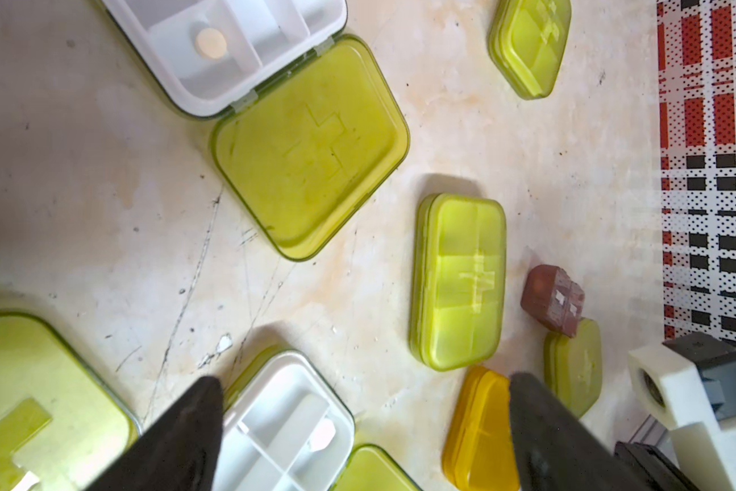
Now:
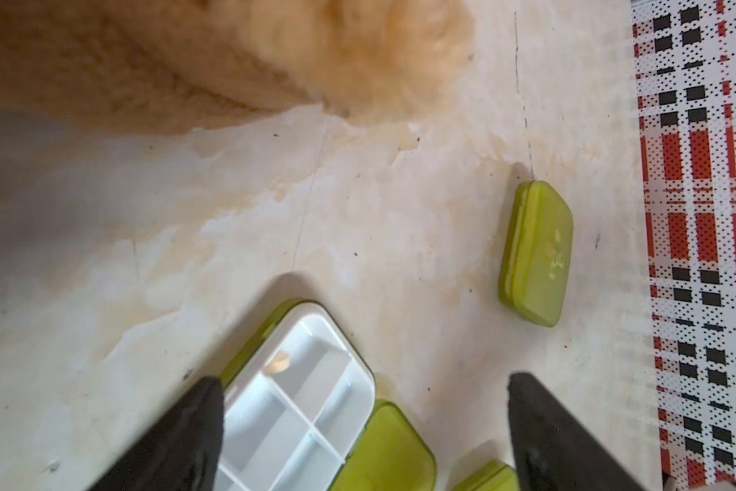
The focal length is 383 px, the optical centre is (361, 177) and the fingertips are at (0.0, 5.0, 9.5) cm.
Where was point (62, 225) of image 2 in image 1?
out of view
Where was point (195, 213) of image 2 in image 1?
out of view
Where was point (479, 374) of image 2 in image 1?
[463, 110]
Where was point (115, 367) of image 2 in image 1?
out of view
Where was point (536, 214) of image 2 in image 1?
out of view
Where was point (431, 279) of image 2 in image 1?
out of view
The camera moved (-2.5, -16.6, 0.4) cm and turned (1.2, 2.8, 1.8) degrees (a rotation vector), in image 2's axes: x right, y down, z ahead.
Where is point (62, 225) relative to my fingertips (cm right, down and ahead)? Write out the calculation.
In image 1: out of view, so can't triangulate
Estimated depth ≈ 12.0 cm
Right of the camera = (x - centre x) · depth / focal length = (62 - 361) · 12.0 / 383 = -9.4 cm
Down from the camera = (y - centre y) · depth / focal length = (225 - 177) · 12.0 / 383 = 1.5 cm
From the fingertips = (right, down, depth) - fingertips = (-9.4, 1.5, 12.0) - (0.0, 5.0, 9.5) = (-9.4, -3.5, 2.5) cm
Would closing now pinch that exact spot? no
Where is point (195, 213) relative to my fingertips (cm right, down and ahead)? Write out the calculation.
In image 1: out of view, so can't triangulate
Estimated depth ≈ 14.6 cm
Right of the camera = (x - centre x) · depth / focal length = (195 - 361) · 14.6 / 383 = -6.3 cm
Down from the camera = (y - centre y) · depth / focal length = (213 - 177) · 14.6 / 383 = 1.4 cm
From the fingertips = (right, down, depth) - fingertips = (-6.3, 1.4, 14.6) - (0.0, 5.0, 9.5) = (-6.3, -3.6, 5.1) cm
Would closing now pinch that exact spot? no
